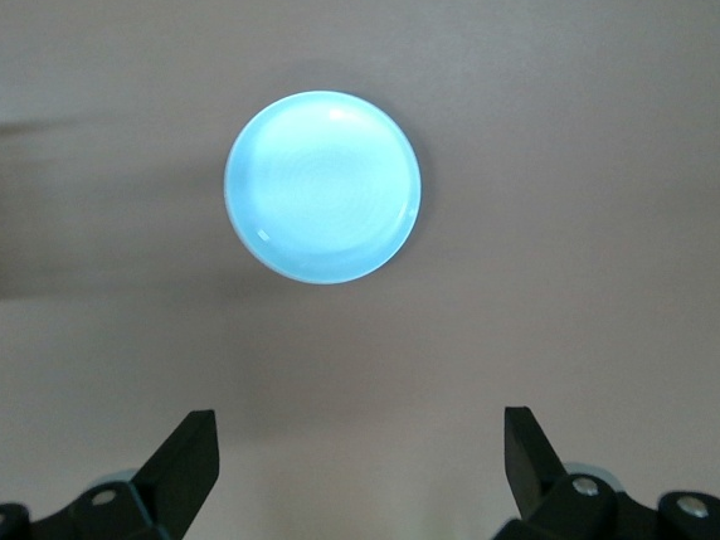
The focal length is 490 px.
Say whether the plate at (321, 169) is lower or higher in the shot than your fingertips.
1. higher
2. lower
1. higher
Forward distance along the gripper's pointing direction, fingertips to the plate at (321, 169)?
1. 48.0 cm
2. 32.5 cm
2. 32.5 cm
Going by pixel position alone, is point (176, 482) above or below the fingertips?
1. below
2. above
1. below
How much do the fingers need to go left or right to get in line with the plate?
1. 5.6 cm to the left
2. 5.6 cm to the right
1. 5.6 cm to the left
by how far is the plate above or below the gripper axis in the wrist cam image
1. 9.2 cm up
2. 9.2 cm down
1. 9.2 cm up
